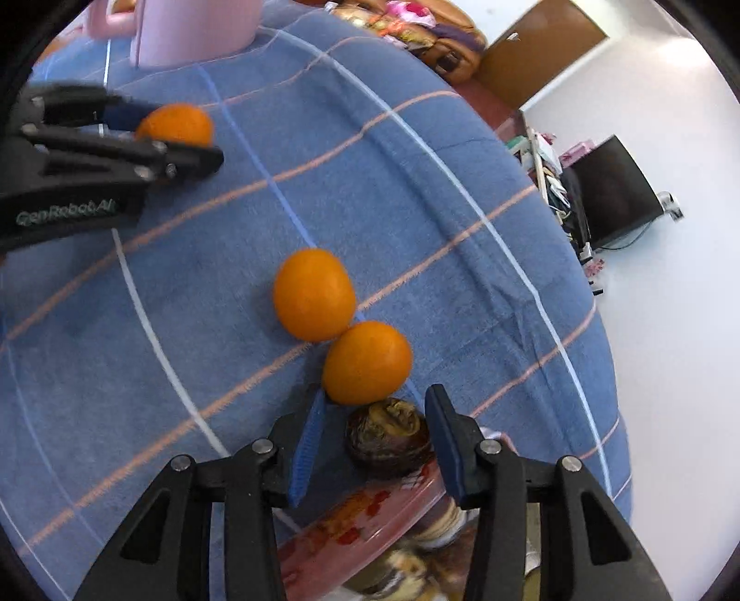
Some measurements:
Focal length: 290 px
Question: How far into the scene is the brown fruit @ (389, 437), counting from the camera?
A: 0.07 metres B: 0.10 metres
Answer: B

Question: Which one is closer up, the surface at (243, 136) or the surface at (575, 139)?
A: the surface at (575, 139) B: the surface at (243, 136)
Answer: B

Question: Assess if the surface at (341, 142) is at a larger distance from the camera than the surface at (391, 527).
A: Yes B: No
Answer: A

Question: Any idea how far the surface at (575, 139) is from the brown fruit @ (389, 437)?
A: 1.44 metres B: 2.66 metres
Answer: B

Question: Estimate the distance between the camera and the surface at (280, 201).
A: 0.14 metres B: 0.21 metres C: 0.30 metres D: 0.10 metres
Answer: A

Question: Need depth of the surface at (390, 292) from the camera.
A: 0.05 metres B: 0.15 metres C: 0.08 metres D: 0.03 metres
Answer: B

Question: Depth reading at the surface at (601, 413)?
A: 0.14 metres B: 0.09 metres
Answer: A

